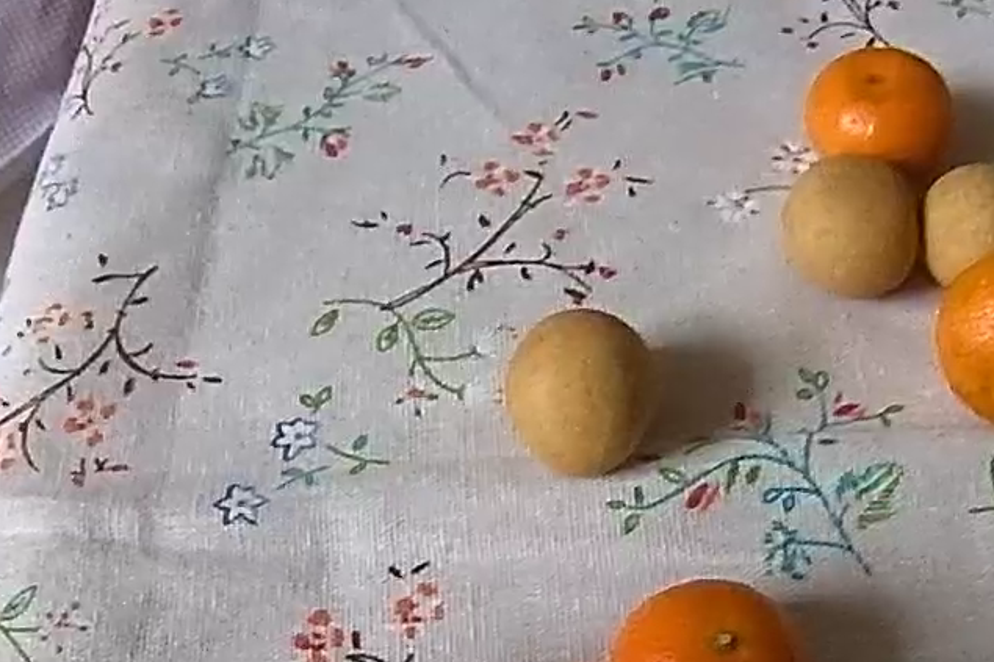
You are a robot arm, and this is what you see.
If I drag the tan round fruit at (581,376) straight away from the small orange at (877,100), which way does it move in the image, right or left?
Left
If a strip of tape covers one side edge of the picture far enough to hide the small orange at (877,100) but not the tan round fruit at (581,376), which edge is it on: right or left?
Right
